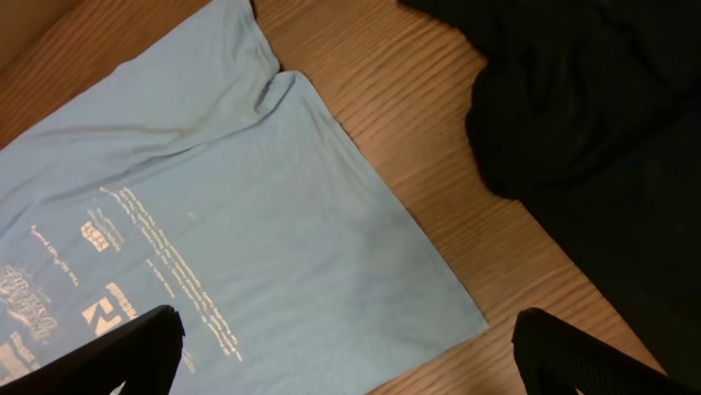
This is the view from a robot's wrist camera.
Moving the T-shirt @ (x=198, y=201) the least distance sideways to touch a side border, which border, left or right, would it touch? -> left
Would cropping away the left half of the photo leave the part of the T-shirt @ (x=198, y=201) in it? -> no
